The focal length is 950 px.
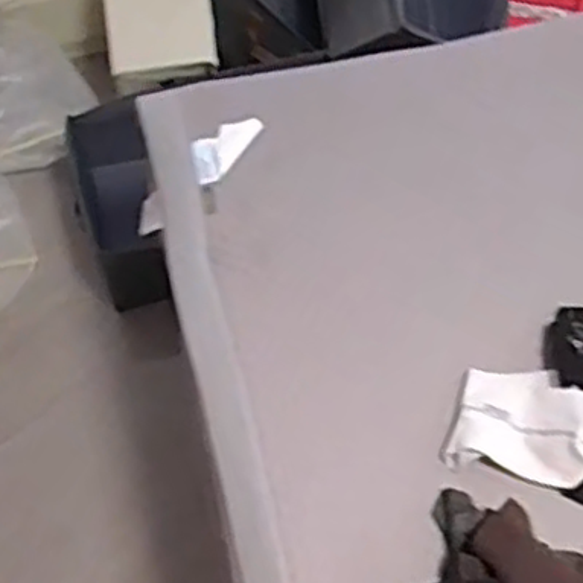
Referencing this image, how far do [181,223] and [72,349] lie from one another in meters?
0.58

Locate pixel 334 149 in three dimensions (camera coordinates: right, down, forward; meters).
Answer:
(0.048, -0.159, 1.059)

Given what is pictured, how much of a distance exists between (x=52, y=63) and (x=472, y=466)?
1.12m

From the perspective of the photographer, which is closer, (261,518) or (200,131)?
(261,518)

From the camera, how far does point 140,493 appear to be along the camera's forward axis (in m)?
1.37

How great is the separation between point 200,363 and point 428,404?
227mm

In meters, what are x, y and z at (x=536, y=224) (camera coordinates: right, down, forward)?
(0.269, -0.074, 1.051)

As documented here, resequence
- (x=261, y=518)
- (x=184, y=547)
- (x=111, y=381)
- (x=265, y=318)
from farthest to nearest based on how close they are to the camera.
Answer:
(x=111, y=381) → (x=184, y=547) → (x=265, y=318) → (x=261, y=518)

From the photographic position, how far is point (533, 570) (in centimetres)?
79.9

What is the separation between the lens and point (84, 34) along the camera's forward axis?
1.66m

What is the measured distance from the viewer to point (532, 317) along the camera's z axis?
992 mm

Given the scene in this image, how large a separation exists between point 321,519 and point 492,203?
1.348 feet

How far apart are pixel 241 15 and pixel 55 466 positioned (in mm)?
760

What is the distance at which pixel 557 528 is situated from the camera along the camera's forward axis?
2.845ft

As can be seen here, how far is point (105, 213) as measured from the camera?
155.8 cm

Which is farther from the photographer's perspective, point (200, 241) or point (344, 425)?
point (200, 241)

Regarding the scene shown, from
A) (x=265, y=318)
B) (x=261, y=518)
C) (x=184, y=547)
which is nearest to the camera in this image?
(x=261, y=518)

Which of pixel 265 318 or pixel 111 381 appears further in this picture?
pixel 111 381

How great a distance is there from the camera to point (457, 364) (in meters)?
0.96

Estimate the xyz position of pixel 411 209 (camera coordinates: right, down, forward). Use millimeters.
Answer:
(133, -91, 1050)

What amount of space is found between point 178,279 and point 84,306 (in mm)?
601

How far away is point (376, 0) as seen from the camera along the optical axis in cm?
144.3

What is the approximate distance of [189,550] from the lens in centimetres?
131.6
